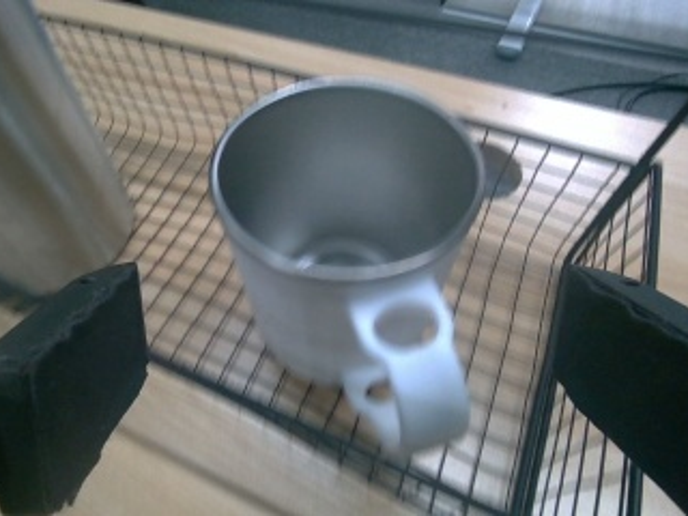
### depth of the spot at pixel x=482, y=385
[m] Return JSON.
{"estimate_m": 0.215}

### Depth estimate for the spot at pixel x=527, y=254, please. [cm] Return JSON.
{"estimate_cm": 25.7}

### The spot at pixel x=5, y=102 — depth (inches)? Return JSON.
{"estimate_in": 6.5}

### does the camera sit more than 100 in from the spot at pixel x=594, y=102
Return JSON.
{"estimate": false}

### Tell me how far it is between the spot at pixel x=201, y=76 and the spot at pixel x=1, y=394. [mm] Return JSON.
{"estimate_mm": 334}

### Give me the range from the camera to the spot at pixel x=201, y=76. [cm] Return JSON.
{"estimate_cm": 34.3}

